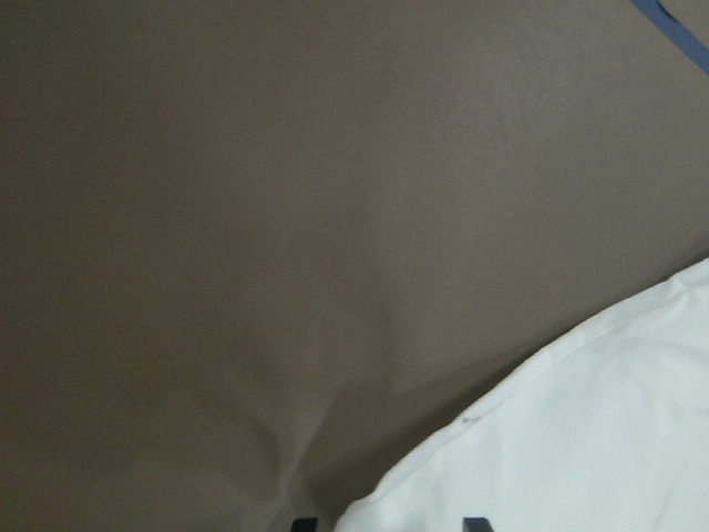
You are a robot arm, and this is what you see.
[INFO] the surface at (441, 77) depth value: 7 in
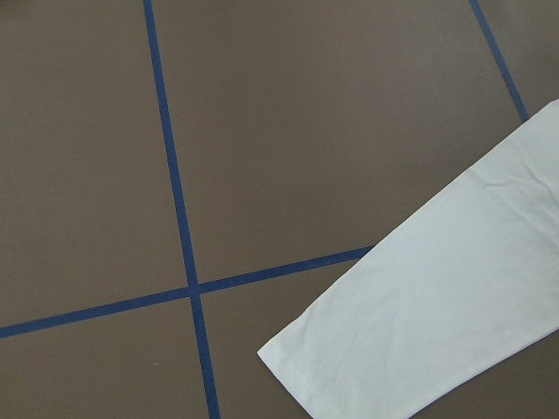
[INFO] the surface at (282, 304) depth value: 17 in
